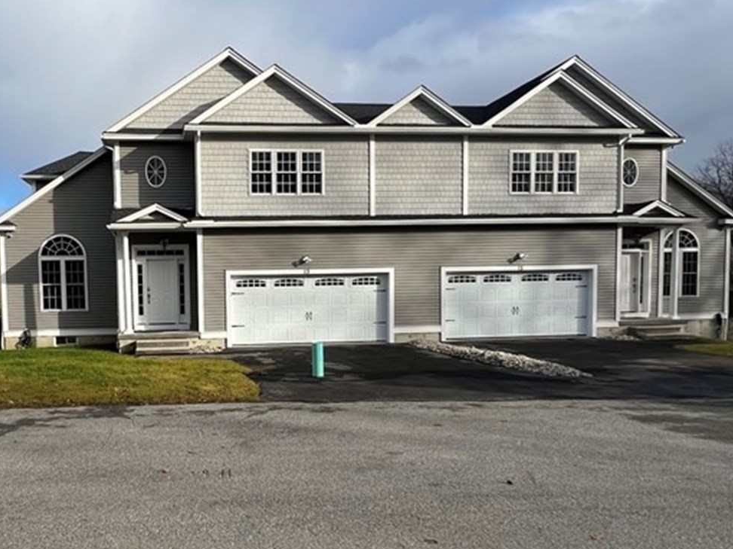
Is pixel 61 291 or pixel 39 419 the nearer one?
pixel 39 419

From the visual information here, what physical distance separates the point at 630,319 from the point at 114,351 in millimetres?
15967

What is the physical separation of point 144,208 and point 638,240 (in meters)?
16.1

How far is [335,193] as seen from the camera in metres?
18.7

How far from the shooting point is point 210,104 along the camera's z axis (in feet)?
63.0

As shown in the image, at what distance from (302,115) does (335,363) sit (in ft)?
25.9

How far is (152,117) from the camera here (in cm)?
1883

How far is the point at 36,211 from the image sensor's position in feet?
62.6

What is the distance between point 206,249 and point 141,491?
42.6 feet

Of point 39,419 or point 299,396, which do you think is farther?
point 299,396

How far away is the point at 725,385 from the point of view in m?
11.8

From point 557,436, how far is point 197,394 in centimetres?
574

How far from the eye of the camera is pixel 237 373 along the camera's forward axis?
42.2ft

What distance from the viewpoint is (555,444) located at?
7.25 meters

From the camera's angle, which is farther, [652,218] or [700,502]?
[652,218]

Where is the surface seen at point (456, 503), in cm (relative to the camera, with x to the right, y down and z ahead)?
(76, 194, 529)

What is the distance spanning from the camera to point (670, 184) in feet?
72.7

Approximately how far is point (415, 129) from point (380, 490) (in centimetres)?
1463

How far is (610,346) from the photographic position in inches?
702

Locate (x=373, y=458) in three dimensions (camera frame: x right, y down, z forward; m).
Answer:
(0.08, 1.96, 6.65)

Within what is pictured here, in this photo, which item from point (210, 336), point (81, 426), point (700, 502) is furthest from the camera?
point (210, 336)

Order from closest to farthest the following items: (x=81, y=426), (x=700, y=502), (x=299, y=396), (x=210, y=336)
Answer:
(x=700, y=502), (x=81, y=426), (x=299, y=396), (x=210, y=336)

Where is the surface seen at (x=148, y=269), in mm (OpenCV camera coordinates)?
(-6618, -160, 18827)
